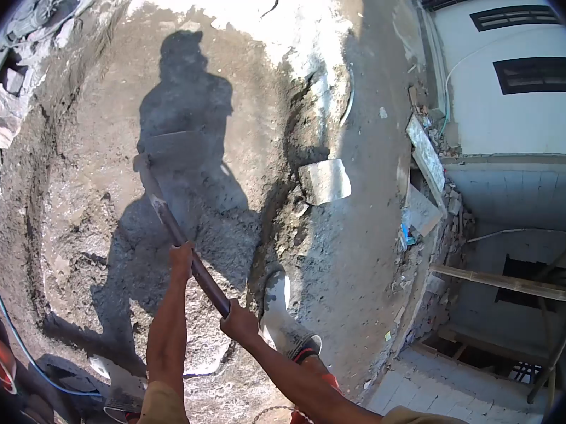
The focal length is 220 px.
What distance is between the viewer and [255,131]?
85.2 centimetres

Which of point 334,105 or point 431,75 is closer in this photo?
point 334,105

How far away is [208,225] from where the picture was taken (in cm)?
77.6

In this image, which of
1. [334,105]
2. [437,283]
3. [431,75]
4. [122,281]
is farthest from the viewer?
[437,283]

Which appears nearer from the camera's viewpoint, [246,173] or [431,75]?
[246,173]

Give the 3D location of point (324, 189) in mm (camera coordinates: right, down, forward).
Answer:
(153, -82, 793)

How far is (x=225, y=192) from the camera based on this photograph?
2.763ft

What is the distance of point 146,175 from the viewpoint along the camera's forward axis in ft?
1.818

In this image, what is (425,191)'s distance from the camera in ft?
5.277

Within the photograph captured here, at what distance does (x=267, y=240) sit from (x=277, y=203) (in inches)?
5.85

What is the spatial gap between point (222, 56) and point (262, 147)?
0.450 metres

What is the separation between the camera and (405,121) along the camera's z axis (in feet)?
4.306

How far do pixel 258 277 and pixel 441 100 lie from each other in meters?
2.115

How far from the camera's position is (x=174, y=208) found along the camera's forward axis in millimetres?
749

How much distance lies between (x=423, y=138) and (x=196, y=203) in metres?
1.679

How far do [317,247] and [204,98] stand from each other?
0.745 m

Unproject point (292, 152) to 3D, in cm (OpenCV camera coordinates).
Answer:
(3.8, -24.0, 85.5)

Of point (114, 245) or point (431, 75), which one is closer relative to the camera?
point (114, 245)

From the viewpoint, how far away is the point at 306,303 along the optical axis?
1022 mm

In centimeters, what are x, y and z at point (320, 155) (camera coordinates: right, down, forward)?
(16.0, -24.1, 89.6)

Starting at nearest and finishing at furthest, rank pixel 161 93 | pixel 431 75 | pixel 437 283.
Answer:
pixel 161 93 < pixel 431 75 < pixel 437 283

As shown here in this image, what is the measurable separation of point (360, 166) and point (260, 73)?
2.342 ft

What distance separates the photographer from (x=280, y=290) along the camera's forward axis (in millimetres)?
729
